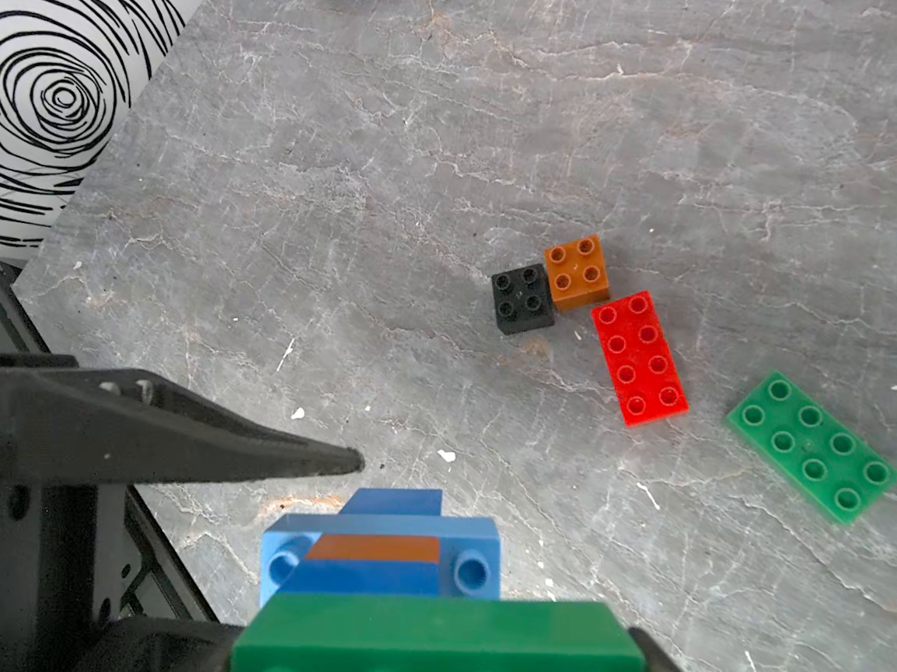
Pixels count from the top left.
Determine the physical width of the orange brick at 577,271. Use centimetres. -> Roughly 3.2 centimetres.
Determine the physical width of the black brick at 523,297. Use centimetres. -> Roughly 3.3 centimetres.
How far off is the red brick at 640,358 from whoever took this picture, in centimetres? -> About 27.7 centimetres.
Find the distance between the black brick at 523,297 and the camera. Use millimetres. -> Close to 309 millimetres.
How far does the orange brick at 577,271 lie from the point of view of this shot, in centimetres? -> Estimated at 30.1 centimetres.
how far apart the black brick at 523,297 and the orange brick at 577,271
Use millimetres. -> About 33 millimetres apart.
